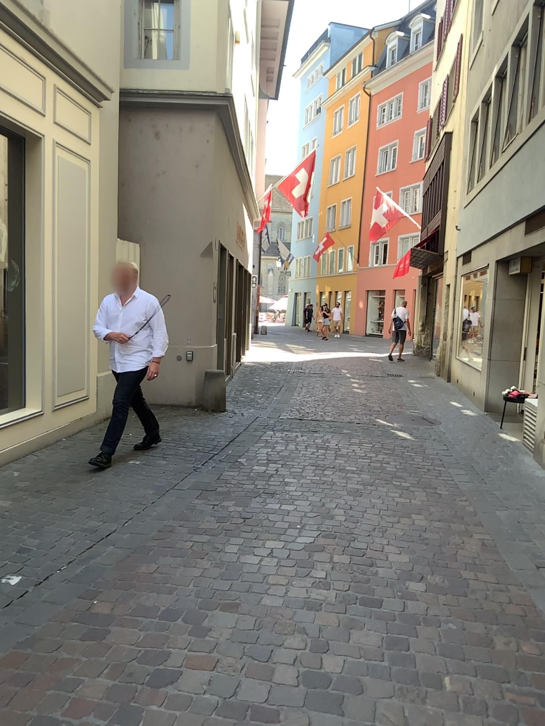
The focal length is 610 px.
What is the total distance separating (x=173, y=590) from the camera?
2959 mm

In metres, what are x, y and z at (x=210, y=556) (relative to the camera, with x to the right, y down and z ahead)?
(-0.35, 1.09, 3.38)

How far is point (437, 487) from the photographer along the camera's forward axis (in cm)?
490

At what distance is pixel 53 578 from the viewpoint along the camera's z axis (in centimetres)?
307

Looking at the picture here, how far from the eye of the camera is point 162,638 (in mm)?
2521

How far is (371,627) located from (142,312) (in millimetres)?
3120

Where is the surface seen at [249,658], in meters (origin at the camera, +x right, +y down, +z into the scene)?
(-0.09, 1.18, 2.40)

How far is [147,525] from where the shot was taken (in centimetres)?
385

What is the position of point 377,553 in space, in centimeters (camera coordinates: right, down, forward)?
(60, 111, 350)

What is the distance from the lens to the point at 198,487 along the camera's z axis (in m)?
4.64

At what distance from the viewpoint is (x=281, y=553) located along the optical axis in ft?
11.3

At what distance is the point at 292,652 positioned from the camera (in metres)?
2.45

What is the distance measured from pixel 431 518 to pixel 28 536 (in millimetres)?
2595

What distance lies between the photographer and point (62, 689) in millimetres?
2184

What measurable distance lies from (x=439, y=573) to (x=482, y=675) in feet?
3.06
